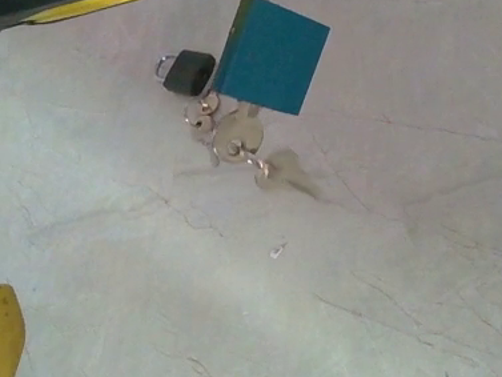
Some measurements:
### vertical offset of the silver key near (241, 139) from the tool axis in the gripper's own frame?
87 millimetres down

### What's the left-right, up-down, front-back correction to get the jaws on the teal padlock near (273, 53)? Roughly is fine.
1 millimetre to the left; 29 millimetres up; 51 millimetres forward

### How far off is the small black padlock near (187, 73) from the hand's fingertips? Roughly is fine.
280 millimetres

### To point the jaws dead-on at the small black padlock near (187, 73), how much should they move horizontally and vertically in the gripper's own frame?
60 millimetres to the left; 63 millimetres down

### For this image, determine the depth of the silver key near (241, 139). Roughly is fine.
328 millimetres

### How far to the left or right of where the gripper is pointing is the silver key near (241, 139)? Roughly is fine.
21 millimetres to the left

